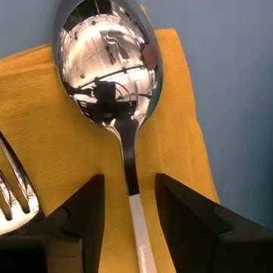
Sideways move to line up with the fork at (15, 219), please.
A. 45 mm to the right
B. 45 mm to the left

B.

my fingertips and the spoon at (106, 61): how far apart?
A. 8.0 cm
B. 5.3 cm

B.

